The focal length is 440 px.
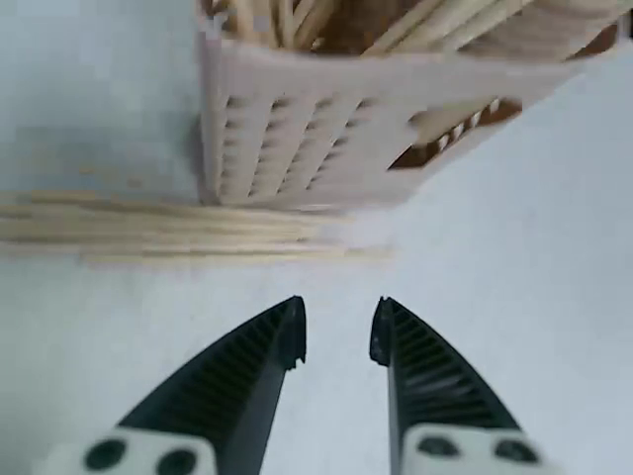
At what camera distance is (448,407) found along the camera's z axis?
3.44 inches

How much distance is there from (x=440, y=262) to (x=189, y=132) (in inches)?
7.07

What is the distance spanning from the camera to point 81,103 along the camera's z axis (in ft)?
0.870

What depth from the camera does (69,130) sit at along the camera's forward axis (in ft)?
0.857

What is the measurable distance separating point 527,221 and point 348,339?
6.00 inches

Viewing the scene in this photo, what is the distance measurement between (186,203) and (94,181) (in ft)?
0.172

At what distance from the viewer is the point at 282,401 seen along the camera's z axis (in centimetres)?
25.6

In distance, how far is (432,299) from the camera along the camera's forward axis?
11.30 inches

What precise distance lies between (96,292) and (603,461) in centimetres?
32.5

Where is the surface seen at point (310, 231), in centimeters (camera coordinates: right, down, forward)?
(-1.1, -0.4, 28.0)

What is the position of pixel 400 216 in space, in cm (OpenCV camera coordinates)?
(4.7, -1.4, 29.4)

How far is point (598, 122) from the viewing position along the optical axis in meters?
0.340

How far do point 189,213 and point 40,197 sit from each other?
0.081 metres

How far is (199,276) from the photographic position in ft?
0.853

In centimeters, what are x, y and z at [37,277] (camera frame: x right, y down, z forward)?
(-15.9, 2.2, 24.4)

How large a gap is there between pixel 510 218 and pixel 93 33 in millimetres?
295

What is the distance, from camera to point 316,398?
0.260 meters

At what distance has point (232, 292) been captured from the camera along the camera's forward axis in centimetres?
26.2
